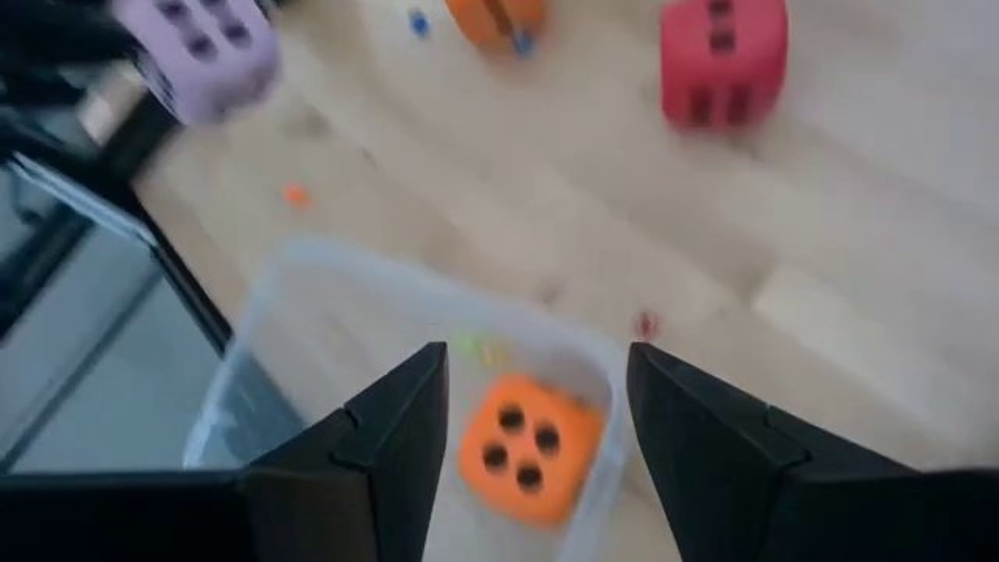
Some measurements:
(1) If a scanner read the photo column by column starting from the left, which would it reach first: the red die at pixel (723, 33) or the orange die at pixel (533, 437)?
Solution: The orange die.
(2) Drawing a vertical line through the orange die at pixel (533, 437), how many of the red die at pixel (723, 33) and the orange die at pixel (533, 437) lie strictly to its left in the picture: one or none?
Solution: None.
(3) In a top-to-bottom list of what's in the photo, would the red die at pixel (723, 33) be placed ahead of the orange die at pixel (533, 437)?
Solution: Yes.
